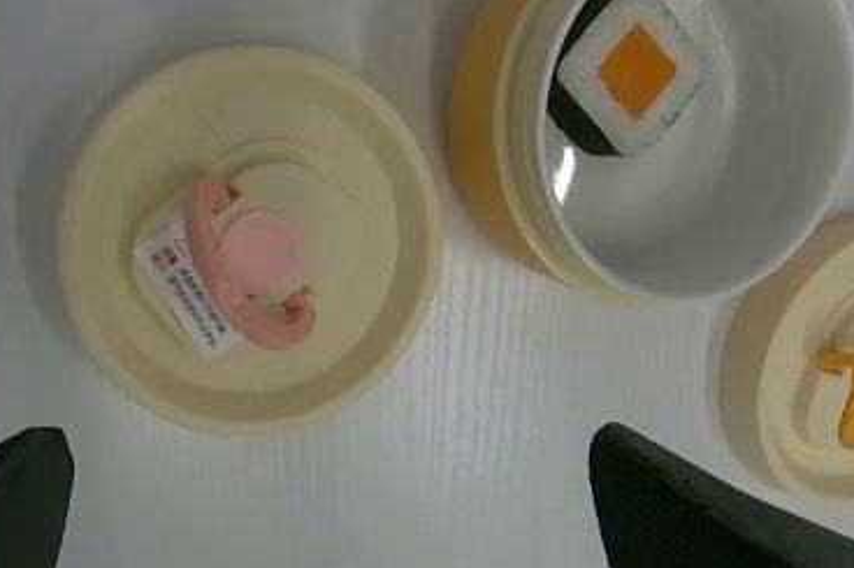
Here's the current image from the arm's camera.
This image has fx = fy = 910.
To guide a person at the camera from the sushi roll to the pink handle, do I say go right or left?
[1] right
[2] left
2

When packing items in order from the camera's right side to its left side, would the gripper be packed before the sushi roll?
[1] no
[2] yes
1

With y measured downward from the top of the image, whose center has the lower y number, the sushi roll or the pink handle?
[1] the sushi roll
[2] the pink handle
1

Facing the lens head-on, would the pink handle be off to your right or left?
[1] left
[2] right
2

